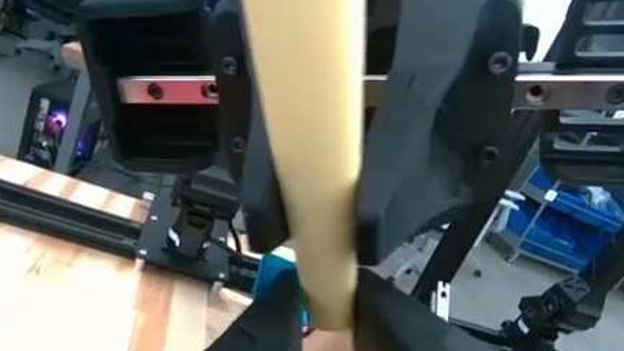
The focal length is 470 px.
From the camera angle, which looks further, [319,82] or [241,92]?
[241,92]

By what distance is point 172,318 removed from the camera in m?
0.518

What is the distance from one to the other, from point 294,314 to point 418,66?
0.218 ft

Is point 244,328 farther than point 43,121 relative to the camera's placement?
No

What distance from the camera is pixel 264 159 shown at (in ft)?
0.296

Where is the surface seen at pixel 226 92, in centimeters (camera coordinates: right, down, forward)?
(-2.7, -2.6, 14.9)

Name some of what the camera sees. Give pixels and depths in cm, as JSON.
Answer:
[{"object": "cream handle", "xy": [309, 121], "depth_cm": 7.7}]

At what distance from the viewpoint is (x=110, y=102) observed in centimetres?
16.6

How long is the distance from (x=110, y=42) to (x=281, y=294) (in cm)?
12.0

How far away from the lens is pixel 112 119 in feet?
0.550

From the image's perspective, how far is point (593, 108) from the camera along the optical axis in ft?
0.480

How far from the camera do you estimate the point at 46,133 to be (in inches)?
94.04

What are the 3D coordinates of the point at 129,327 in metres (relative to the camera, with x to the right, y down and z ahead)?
(-0.195, 0.162, 0.475)

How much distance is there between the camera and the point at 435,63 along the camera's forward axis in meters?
0.114

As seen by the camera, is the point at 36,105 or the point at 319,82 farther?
the point at 36,105

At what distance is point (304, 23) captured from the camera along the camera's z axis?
0.069 m

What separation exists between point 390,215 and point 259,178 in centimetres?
2.5

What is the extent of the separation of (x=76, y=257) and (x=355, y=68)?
57.0 centimetres
